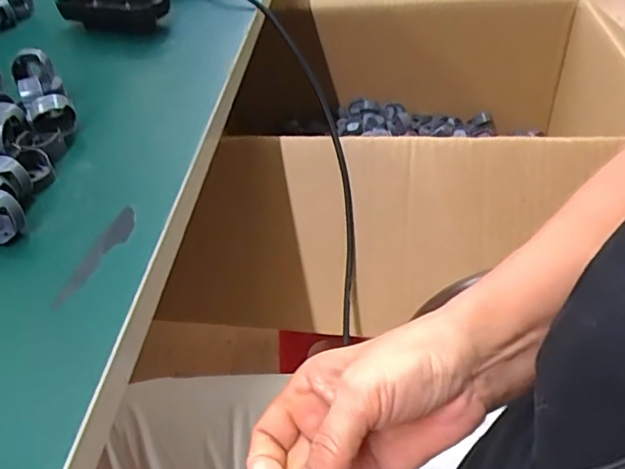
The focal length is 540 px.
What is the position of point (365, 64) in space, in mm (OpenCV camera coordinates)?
(82, -265, 848)

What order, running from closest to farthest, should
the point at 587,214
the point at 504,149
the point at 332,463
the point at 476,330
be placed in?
the point at 332,463
the point at 476,330
the point at 587,214
the point at 504,149

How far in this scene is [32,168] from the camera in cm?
32.2

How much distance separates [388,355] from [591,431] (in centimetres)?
9.3

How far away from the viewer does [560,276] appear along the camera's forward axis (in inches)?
11.31

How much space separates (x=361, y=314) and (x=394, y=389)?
252 mm

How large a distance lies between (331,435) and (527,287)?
127mm

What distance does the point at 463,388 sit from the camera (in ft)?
0.865

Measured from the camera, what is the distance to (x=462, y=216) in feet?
1.593

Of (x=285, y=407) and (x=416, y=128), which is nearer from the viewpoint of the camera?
(x=285, y=407)

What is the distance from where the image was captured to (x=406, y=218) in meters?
0.487

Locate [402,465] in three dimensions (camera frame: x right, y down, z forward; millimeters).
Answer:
(46, 118, 280)

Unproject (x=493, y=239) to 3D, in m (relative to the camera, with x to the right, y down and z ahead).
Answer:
(0.161, 0.005, 0.491)

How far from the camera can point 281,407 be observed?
0.281 meters

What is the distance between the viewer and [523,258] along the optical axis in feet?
0.999

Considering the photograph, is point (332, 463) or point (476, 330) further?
point (476, 330)

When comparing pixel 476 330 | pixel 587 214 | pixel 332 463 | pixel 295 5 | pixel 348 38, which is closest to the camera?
pixel 332 463

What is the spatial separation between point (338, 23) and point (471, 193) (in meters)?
0.409

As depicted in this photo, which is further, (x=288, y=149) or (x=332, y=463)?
(x=288, y=149)

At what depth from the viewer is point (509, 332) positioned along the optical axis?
0.916ft

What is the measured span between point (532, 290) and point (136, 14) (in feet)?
1.317

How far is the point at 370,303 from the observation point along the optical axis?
49.8 centimetres

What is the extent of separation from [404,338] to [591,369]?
8.9cm
